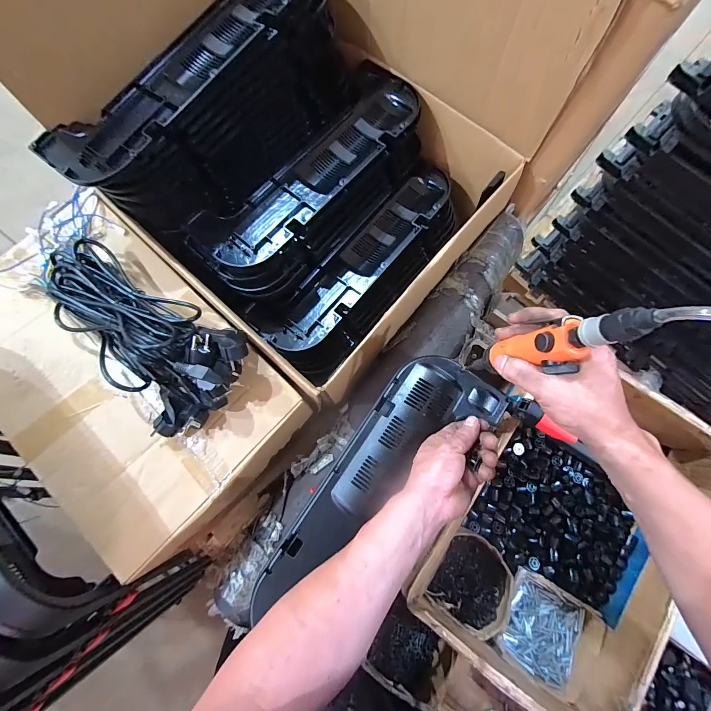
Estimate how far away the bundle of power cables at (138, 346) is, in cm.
50.3
